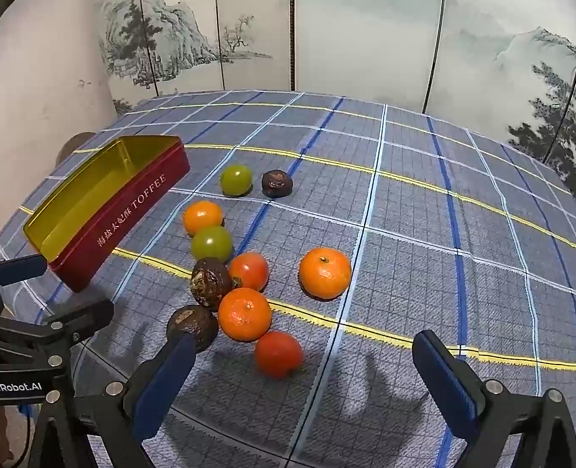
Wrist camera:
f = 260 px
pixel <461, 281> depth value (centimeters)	20.0
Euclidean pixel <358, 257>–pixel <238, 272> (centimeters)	10.8
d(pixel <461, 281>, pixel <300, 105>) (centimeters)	46.7
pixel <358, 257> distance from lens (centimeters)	22.7
